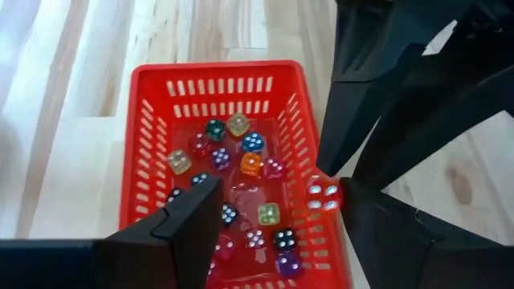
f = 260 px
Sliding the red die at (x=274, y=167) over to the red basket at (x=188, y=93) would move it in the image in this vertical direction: up.
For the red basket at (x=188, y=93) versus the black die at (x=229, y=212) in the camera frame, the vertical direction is up.
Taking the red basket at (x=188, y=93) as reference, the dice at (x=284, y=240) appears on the right side in the photo.
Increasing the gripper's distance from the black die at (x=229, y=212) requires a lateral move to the right.
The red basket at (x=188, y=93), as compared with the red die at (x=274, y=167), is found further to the left in the image.
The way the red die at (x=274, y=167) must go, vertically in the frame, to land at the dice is down.
